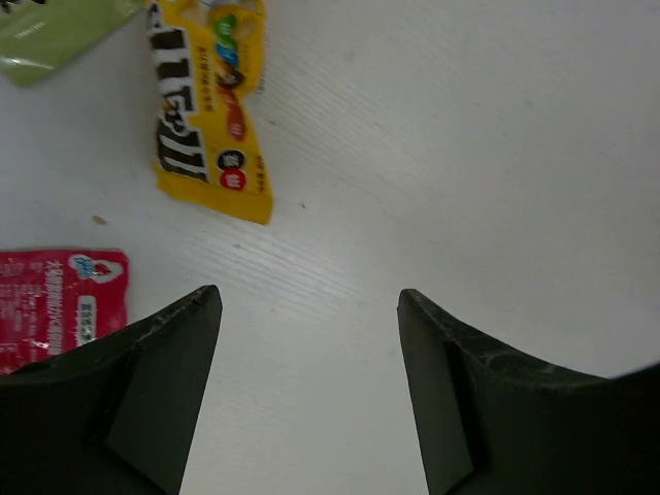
tool tip to the yellow packet near [207, 51] (m) = 0.10
measured fingertip distance to the light-green packet near [42, 36] (m) = 0.16
the pink packet near [63, 296] lateral offset relative to the gripper (m) = left 0.13
jaw tips to the pink packet near [63, 296] forward along the tool axis (m) = 0.03
